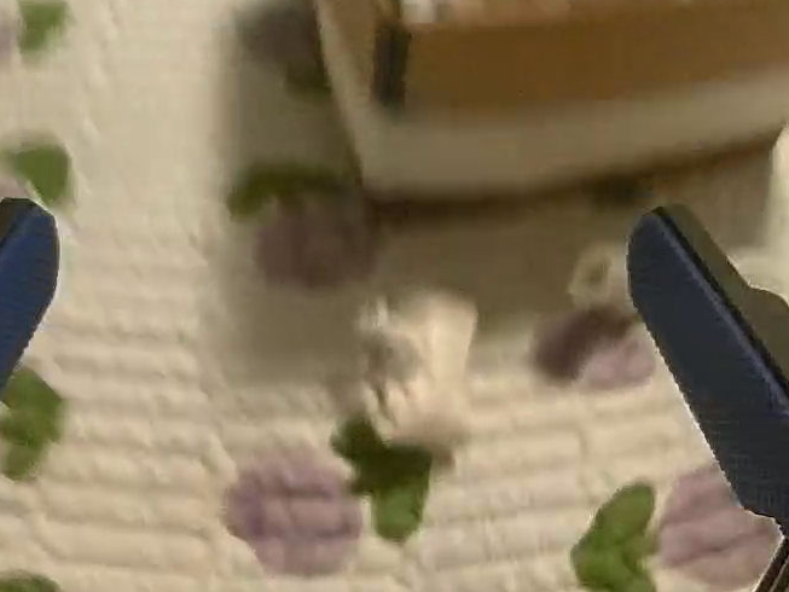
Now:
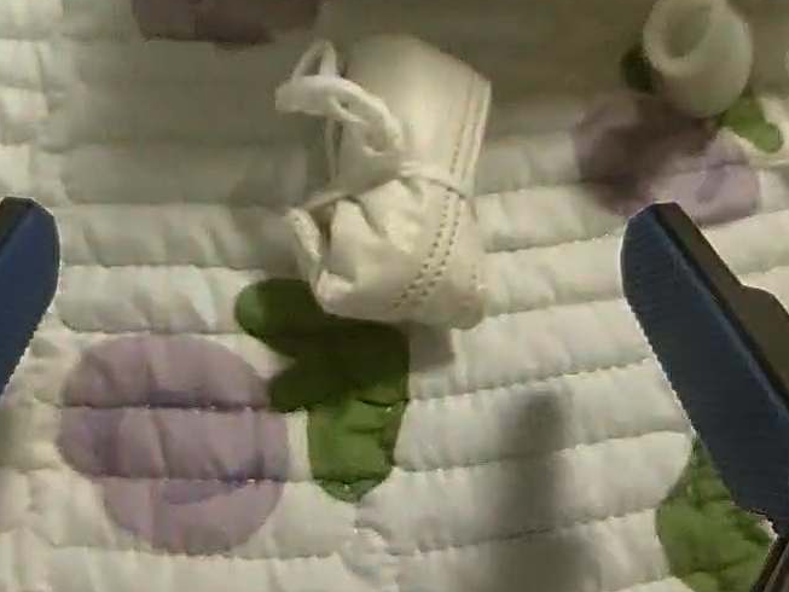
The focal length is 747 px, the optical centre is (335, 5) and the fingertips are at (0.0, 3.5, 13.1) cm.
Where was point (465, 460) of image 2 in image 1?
[462, 521]
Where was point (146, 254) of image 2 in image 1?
[277, 412]
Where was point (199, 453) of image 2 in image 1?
[311, 520]
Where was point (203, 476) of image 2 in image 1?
[313, 532]
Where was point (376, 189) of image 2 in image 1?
[409, 370]
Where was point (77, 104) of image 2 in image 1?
[224, 323]
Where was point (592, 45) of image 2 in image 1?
[553, 276]
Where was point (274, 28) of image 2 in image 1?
[347, 276]
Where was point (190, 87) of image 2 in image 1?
[296, 311]
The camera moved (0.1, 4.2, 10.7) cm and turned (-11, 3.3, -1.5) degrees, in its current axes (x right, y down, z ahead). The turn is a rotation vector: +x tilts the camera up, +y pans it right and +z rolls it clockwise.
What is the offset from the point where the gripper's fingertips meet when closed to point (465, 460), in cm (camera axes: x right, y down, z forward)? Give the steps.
Match in image 1: (462, 521)
Lens distortion: too large to triangulate
Depth by eye: about 11.5 cm
Right of the camera: about 2.3 cm
Down from the camera: about 8.2 cm
From the fingertips = (right, down, depth) - fingertips = (2.3, 8.2, 11.5) - (0.0, 3.5, 13.1) = (2.3, 4.7, -1.6) cm
Between the fingers? no
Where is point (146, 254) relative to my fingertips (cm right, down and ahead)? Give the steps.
Match in image 1: (277, 412)
Lens distortion: significant, but it mostly cancels in the depth
Corrected for the turn = (277, 412) rotated by (11, -3.3, 1.5) degrees = (232, 242)
Parallax in x = 232 - 146 = 86 px
Pixels from centre = 232 - 335 = -103 px
Depth = (focal length * move right - pixels from centre * move ahead) / parallax = (747 * 0.1 - (-103) * 10.7) / 86 = (74.7 - (-1102.1)) / 86 = 1176.8 / 86 = 13.7 cm
Right of the camera: about -3.7 cm
Down from the camera: about 4.8 cm
From the fingertips = (right, down, depth) - fingertips = (-3.7, 4.8, 13.7) - (0.0, 3.5, 13.1) = (-3.7, 1.3, 0.6) cm
Between the fingers? maybe
